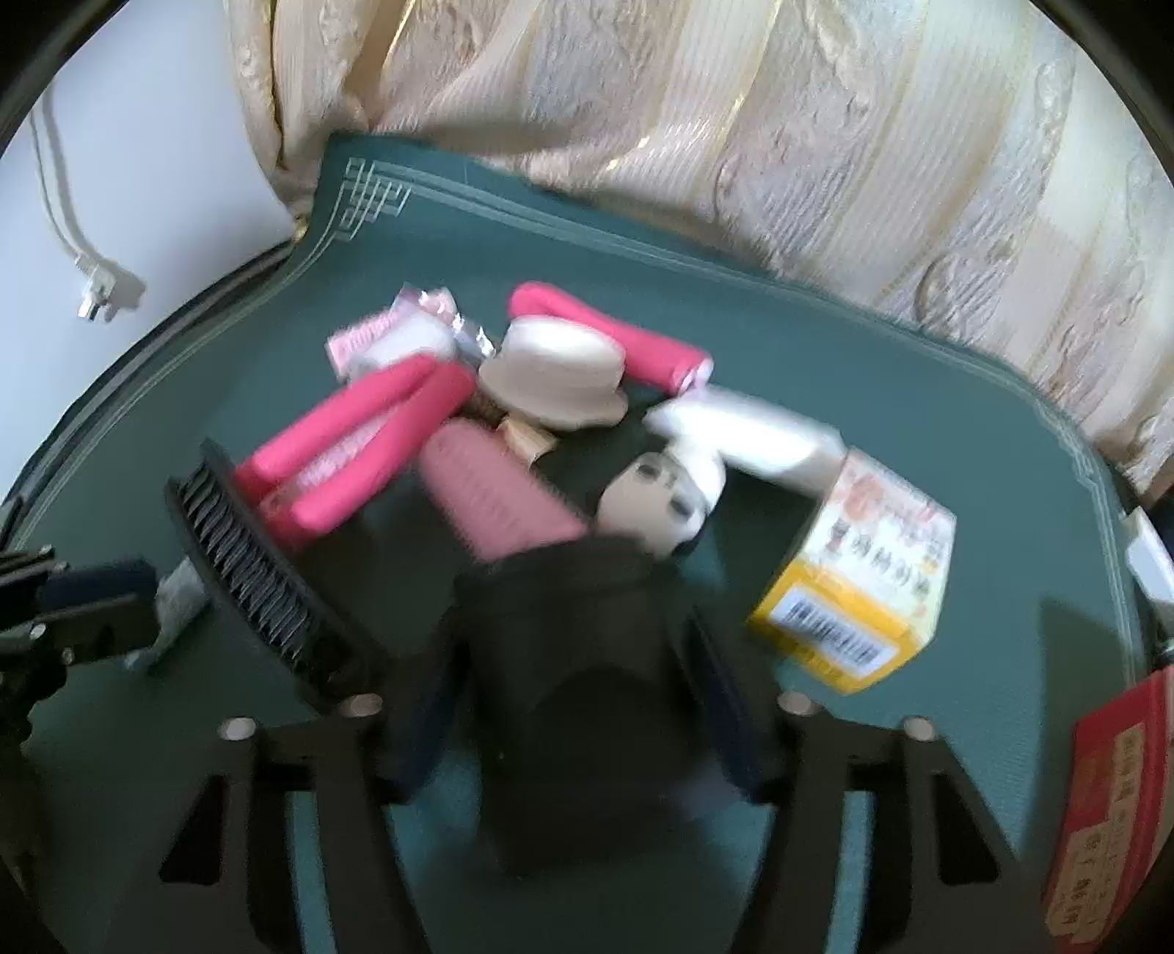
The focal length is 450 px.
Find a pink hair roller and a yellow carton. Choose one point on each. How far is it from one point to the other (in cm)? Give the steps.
Pink hair roller: at (499, 508), depth: about 12.8 cm
Yellow carton: at (853, 604), depth: about 9.3 cm
Difference in the image plane: about 9.3 cm
Depth difference = 12.8 - 9.3 = 3.5 cm
Total distance = sqrt(difference in the image plane^2 + depth difference^2) = sqrt(9.3^2 + 3.5^2) = 9.9 cm
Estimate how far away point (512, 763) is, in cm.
7.9
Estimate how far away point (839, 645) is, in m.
0.103
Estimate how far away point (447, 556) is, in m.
0.147
